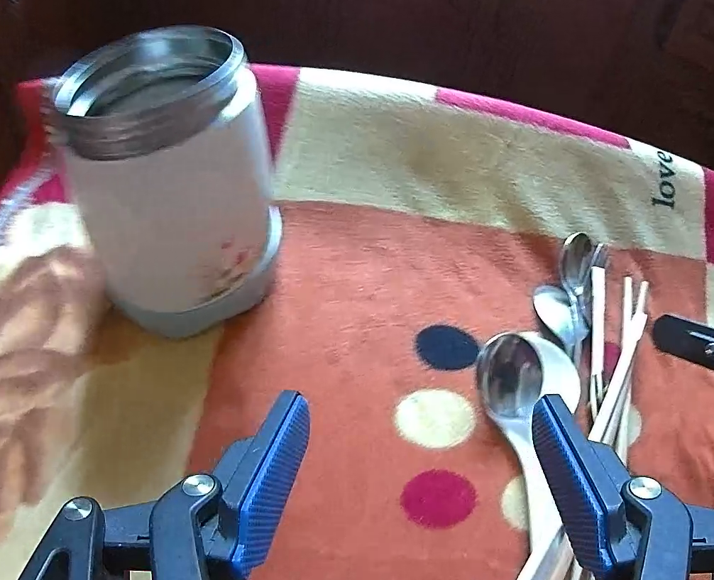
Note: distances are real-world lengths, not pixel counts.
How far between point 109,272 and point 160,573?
0.170 metres

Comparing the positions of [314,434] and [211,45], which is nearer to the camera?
[211,45]

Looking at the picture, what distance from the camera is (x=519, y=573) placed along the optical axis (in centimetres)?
16.1

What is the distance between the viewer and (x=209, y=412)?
199mm

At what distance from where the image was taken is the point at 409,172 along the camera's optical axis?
27.8 cm

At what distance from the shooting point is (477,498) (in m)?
0.184

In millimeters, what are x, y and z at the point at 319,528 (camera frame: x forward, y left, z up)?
(172, 19, -104)

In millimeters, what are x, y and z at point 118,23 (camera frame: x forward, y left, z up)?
(806, 606, 638)

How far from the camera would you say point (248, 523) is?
0.073 metres

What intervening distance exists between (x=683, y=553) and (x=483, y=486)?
5.82 inches

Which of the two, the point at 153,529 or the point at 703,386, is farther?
the point at 703,386

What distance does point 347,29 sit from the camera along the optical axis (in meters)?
0.838

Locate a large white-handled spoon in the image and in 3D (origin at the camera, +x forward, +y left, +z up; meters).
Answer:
[513, 380], at (0.187, -0.071, -0.041)

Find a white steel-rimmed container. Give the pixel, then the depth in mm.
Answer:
(177, 174), 150 mm

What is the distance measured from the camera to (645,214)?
0.275 meters

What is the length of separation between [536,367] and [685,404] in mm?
130

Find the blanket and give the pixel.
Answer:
[390, 274]

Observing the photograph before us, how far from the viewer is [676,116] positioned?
2.583 ft

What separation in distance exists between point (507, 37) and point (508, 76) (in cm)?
9.7

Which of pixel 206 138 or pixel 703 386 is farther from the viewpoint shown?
pixel 703 386
